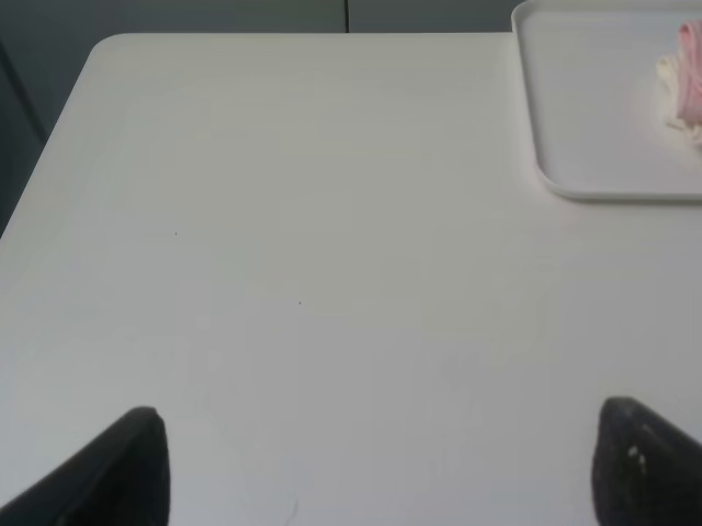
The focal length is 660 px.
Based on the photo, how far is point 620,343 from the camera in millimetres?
437

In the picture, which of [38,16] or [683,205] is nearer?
[683,205]

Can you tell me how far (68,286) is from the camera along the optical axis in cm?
47.1

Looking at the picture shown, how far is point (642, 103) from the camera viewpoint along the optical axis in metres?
0.578

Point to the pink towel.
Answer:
(690,66)

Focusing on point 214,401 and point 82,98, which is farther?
point 82,98

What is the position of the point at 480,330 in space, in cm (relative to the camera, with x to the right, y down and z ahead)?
(8.3, 4.2, 44.4)

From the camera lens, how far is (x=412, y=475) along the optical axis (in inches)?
15.16

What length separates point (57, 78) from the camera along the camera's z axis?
0.827m

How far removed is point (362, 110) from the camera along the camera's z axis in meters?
0.594

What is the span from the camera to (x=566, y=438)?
1.303 feet

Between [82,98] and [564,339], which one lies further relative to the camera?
[82,98]

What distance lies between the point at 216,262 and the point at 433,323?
16.4 centimetres

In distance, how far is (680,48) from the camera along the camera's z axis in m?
0.551

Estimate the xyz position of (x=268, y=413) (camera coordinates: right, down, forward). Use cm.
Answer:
(-5.5, 9.0, 41.1)

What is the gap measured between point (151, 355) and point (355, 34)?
39.3 cm

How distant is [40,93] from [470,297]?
25.92 inches

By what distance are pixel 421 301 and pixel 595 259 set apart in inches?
5.17
